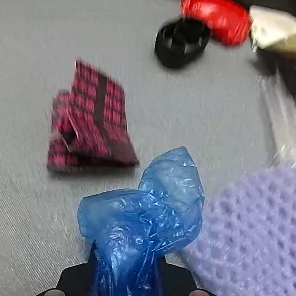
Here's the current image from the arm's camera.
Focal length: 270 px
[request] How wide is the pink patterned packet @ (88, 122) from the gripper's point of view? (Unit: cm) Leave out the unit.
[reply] 5.2
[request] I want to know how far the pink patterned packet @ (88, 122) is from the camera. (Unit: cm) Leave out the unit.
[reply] 15.8
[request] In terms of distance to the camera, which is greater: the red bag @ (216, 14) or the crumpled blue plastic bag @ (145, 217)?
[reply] red bag
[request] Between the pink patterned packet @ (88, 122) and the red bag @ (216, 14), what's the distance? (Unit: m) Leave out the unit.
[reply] 0.193
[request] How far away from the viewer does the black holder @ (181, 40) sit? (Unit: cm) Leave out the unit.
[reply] 20.5
